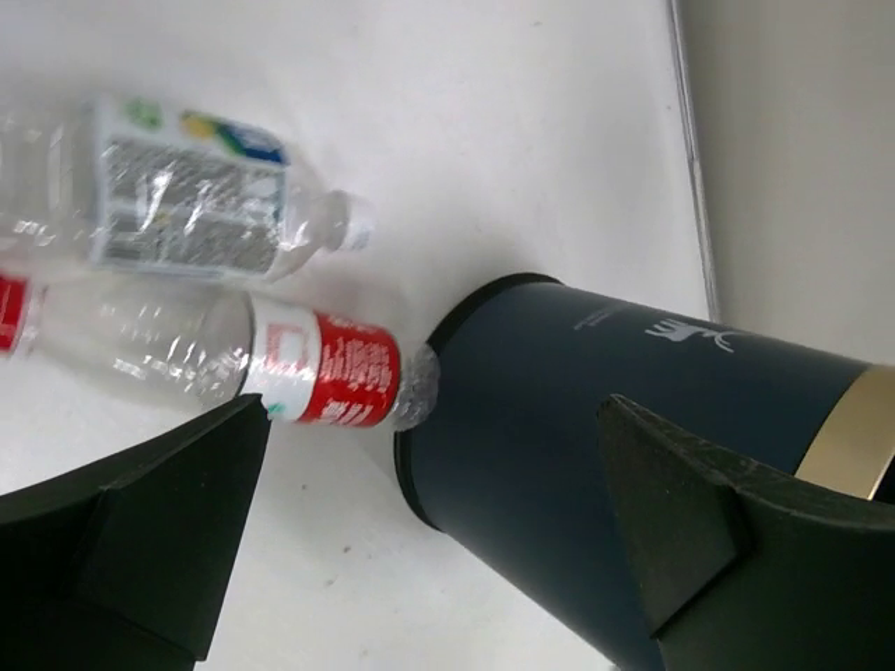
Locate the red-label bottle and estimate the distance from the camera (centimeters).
[319, 372], 27.1 cm
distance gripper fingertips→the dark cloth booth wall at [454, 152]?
I can't spot any dark cloth booth wall.
